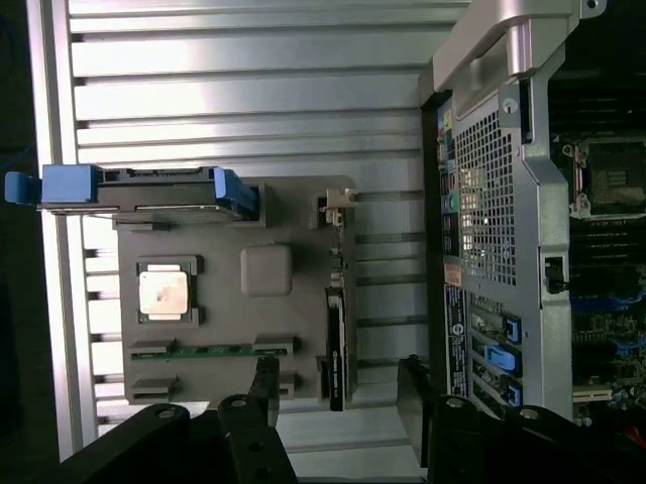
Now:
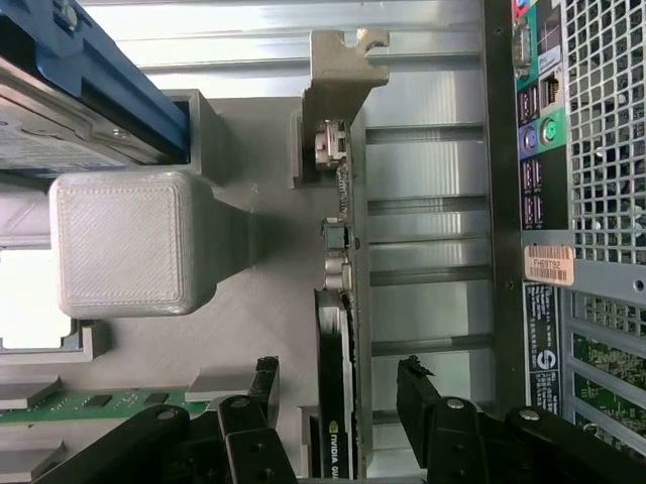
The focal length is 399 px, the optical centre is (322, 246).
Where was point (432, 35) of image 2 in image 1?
[394, 137]
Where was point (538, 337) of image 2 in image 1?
[453, 316]
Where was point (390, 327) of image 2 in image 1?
[368, 310]
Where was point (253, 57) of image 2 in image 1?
[288, 151]
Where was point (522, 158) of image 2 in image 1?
[443, 213]
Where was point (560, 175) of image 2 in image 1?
[456, 228]
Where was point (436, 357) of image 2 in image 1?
[396, 328]
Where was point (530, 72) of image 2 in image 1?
[445, 167]
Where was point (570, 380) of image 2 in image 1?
[470, 341]
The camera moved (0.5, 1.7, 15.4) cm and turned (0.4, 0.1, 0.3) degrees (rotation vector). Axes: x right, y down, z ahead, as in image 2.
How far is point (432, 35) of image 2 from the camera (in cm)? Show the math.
Match in image 1: (394, 137)
Lens distortion: small
Corrected for the turn = (394, 137) rotated by (-0.4, -0.1, -0.3) degrees = (393, 140)
Disparity in y = 140 − 35 = 105 px
Pixels from centre = 140 − 246 = -106 px
Depth = (focal length × move down − pixels from centre × move ahead) ÷ disparity = (399 × 1.7 − (-106) × 15.4) ÷ 105 = (678.3 − (-1632.4)) ÷ 105 = 2310.7 ÷ 105 = 22.0 cm
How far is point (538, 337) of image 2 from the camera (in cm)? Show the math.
Match in image 1: (453, 316)
Lens distortion: small
Corrected for the turn = (453, 316) rotated by (-0.4, -0.1, -0.3) degrees = (453, 318)
Disparity in x = 453 − 538 = -85 px
Pixels from centre = 453 − 322 = 131 px
Depth = (focal length × move right − pixels from centre × move ahead) ÷ disparity = (399 × 0.5 − 131 × 15.4) ÷ (-85) = (199.5 − 2017.4) ÷ (-85) = -1817.9 ÷ (-85) = 21.4 cm
